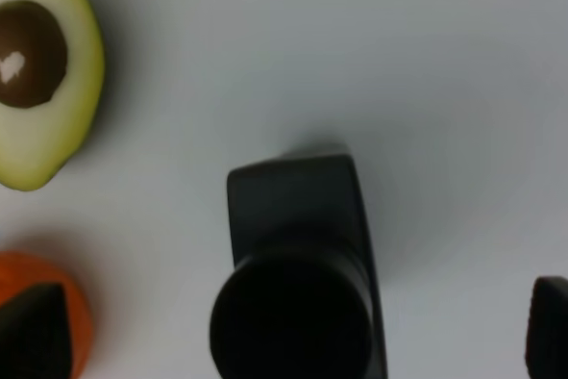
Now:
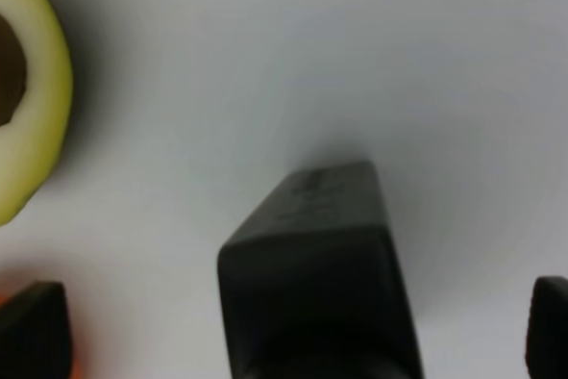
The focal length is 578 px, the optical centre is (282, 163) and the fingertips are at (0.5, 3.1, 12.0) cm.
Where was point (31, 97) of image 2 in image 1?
[69, 81]
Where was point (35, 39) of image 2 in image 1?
[75, 33]
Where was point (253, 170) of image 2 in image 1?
[249, 154]
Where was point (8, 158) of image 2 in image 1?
[45, 131]
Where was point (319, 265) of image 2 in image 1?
[300, 180]
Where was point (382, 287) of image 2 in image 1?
[345, 195]
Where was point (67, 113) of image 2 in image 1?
[98, 96]
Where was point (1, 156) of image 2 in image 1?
[39, 129]
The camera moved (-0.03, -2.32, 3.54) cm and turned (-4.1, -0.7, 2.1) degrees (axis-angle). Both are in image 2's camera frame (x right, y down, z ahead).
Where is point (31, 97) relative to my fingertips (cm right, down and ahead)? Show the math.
Match in image 1: (69, 81)
Lens distortion: small
With the camera's turn undone = (69, 81) rotated by (4.1, 0.7, -2.1) degrees = (71, 47)
Shift in y = 47 - 97 = -50 px
Pixels from centre = 47 - 163 = -116 px
Depth = (focal length · move down - pixels from centre · move ahead) / shift = (578 · (-2.32) - (-116) · 3.54) / (-50) = (-1340.96 - (-410.64)) / (-50) = -930.32 / (-50) = 18.6 cm
Right of the camera = (x - centre x) · depth / focal length = (31 - 282) · 18.6 / 578 = -8.1 cm
Down from the camera = (y - centre y) · depth / focal length = (97 - 163) · 18.6 / 578 = -2.1 cm
Offset = (right, down, depth) - fingertips = (-8.1, -2.1, 18.6) - (0.5, 3.1, 12.0) = (-8.6, -5.2, 6.6) cm
Would the fingertips close on that exact spot? no
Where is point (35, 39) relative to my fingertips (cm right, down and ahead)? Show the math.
Match in image 1: (75, 33)
Lens distortion: small
With the camera's turn undone = (75, 33) rotated by (4.1, 0.7, -2.1) degrees = (74, -3)
Shift in y = -3 - 39 = -42 px
Pixels from centre = -3 - 163 = -166 px
Depth = (focal length · move down - pixels from centre · move ahead) / shift = (578 · (-2.32) - (-166) · 3.54) / (-42) = (-1340.96 - (-587.64)) / (-42) = -753.32 / (-42) = 17.9 cm
Right of the camera = (x - centre x) · depth / focal length = (35 - 282) · 17.9 / 578 = -7.6 cm
Down from the camera = (y - centre y) · depth / focal length = (39 - 163) · 17.9 / 578 = -3.8 cm
Offset = (right, down, depth) - fingertips = (-7.6, -3.8, 17.9) - (0.5, 3.1, 12.0) = (-8.1, -6.9, 5.9) cm
Would the fingertips close on that exact spot? no
